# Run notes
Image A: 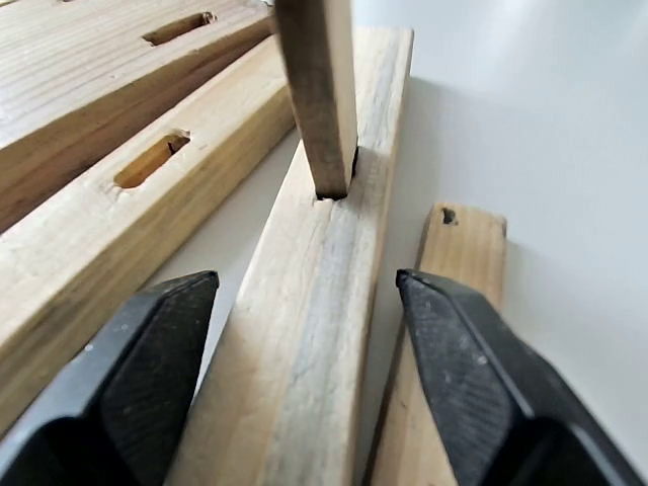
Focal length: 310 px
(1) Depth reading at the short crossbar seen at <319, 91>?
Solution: About 6.3 cm
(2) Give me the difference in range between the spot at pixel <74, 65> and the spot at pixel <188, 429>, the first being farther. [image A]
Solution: About 5.9 cm
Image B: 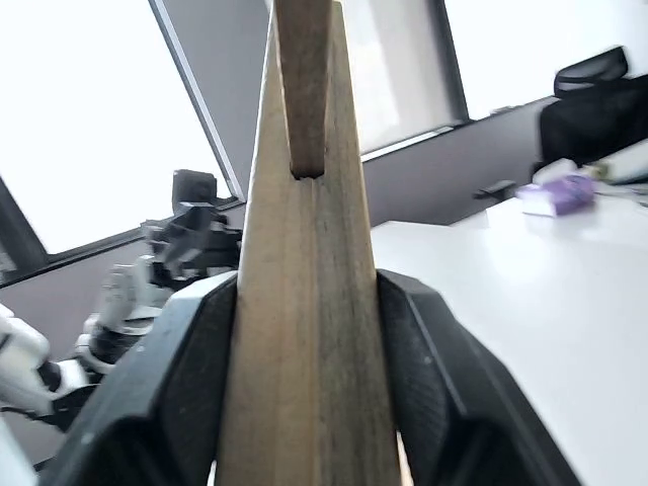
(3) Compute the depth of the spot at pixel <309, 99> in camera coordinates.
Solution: About 7.9 cm
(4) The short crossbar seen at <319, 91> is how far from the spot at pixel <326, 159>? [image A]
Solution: About 2.5 cm
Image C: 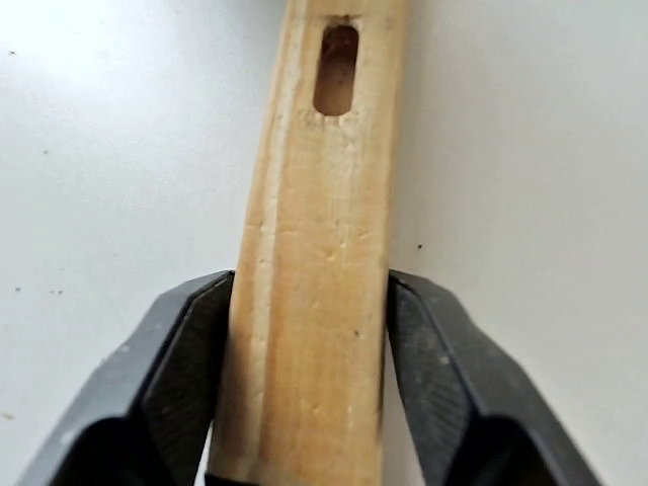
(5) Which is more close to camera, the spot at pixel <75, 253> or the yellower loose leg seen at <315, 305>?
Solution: The yellower loose leg seen at <315, 305>
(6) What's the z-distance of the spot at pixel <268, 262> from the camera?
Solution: About 8.0 cm
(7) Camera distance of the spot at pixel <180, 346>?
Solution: About 6.2 cm
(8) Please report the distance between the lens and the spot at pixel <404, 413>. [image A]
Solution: About 7.9 cm
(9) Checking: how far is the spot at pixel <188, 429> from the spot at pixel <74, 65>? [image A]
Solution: About 14.9 cm
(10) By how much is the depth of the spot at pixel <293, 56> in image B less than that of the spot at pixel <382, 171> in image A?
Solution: 3.7 cm
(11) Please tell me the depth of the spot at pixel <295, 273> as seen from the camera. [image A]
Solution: About 8.7 cm
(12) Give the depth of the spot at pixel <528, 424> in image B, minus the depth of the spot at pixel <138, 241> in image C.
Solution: -6.2 cm
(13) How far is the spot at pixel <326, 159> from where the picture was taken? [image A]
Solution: About 8.7 cm
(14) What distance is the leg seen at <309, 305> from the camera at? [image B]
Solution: About 8.4 cm
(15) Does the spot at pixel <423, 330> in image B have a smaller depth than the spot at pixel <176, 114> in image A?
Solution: Yes
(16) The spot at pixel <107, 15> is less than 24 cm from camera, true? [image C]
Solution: Yes
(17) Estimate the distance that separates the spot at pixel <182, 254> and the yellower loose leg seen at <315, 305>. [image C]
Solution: About 5.8 cm
